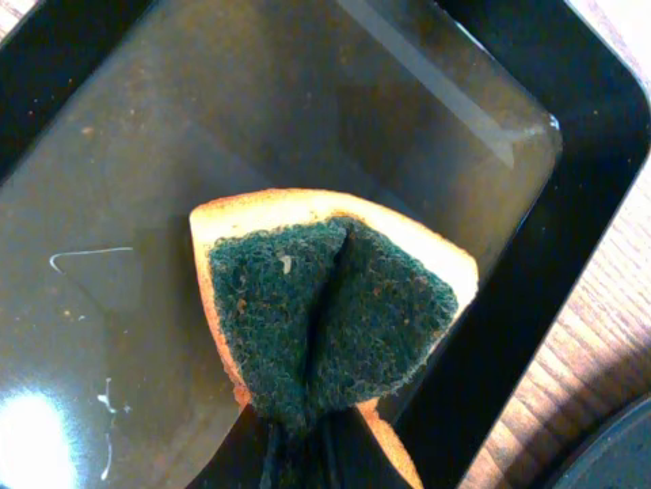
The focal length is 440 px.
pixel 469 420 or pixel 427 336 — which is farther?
pixel 469 420

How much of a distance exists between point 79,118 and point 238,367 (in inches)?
4.64

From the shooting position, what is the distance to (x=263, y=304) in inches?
3.04

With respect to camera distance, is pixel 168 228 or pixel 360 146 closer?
pixel 168 228

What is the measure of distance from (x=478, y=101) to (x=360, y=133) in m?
0.06

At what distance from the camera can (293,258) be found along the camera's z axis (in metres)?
0.08

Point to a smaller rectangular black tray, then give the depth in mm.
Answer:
(602, 129), 190 mm

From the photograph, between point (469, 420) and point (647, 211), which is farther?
point (647, 211)

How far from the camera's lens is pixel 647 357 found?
0.770ft

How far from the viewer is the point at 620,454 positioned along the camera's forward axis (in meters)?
0.22

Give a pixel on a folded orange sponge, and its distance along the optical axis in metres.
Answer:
(330, 306), 0.082 metres

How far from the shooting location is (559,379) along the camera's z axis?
0.711 ft

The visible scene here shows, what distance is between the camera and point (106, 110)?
0.15m

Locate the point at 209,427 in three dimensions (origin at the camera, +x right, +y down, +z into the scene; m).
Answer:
(-0.044, 0.068, 0.162)

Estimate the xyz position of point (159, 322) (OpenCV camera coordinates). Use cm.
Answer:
(-6.0, 2.8, 15.6)

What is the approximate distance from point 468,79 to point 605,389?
0.544 feet

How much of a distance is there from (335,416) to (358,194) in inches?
4.57

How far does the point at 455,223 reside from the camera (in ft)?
0.64

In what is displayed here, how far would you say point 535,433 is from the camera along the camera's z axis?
212 mm
